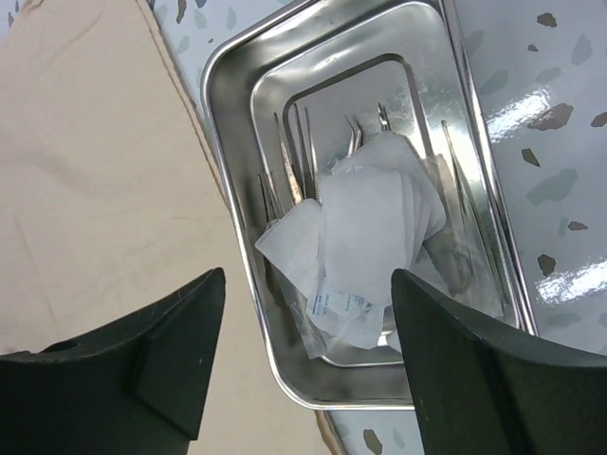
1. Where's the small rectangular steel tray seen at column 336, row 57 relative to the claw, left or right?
right
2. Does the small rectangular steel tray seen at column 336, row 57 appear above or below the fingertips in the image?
above
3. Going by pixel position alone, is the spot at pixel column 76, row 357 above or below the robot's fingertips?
below
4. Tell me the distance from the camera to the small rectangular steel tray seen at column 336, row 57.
9.6in
